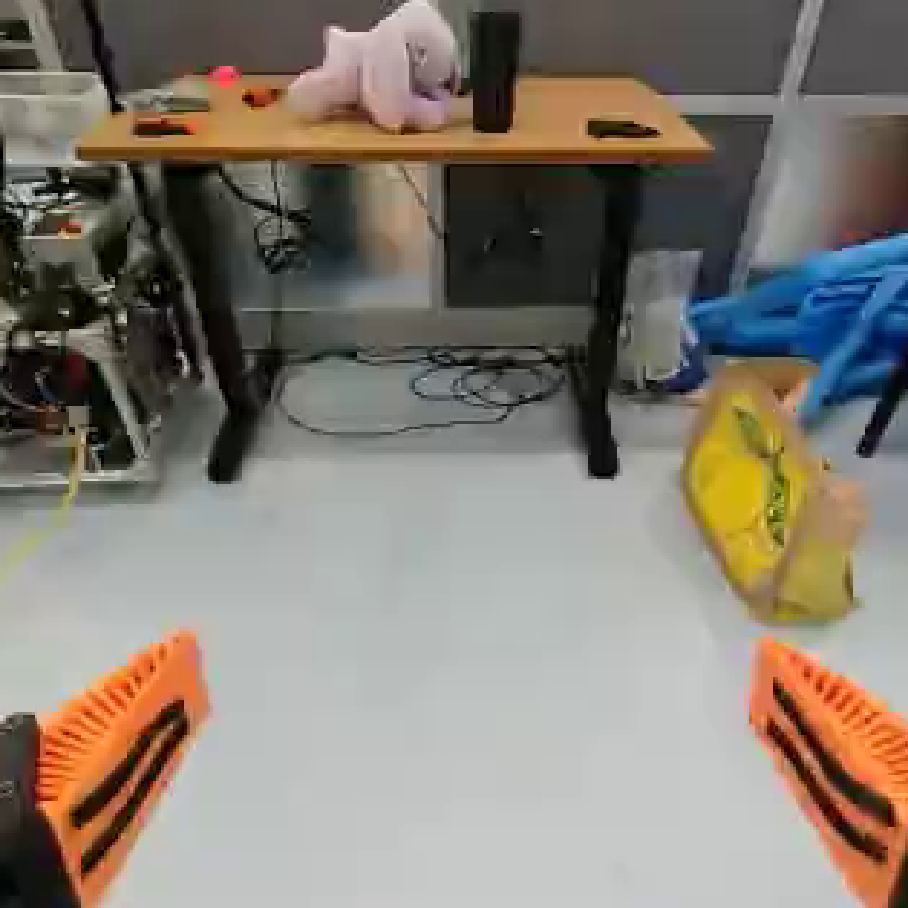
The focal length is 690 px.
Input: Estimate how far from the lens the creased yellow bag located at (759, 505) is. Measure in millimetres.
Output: Depth: 1306 mm.
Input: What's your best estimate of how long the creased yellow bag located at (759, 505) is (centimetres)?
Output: Estimated 52.2 cm.
